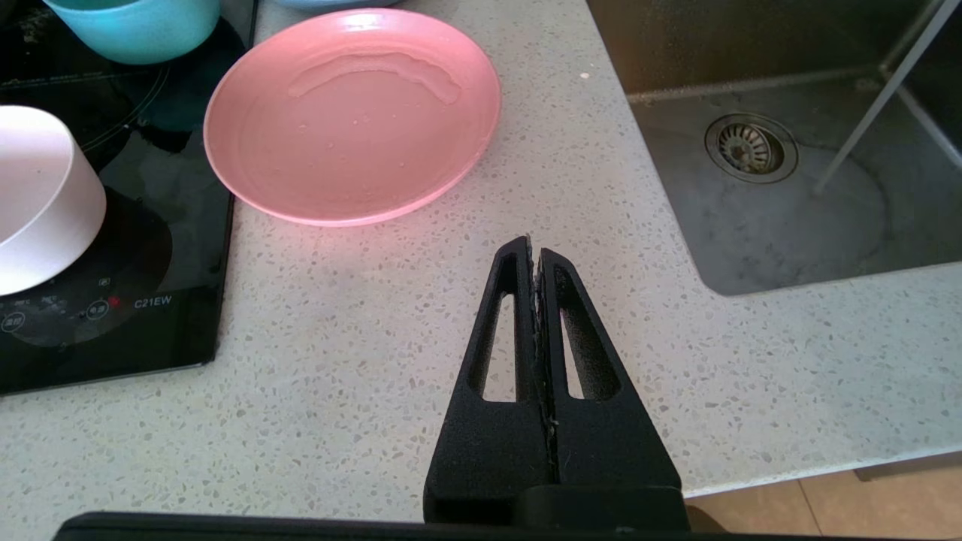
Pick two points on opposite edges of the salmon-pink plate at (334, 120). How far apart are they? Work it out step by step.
Real size ≈ 20.0 cm
Edge pixels: (203, 143), (501, 93)
Size in the image = sqrt((501 - 203)^2 + (143 - 93)^2) = 302 px
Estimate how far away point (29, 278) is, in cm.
29.1
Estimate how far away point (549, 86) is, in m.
0.37
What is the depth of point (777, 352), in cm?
27.4
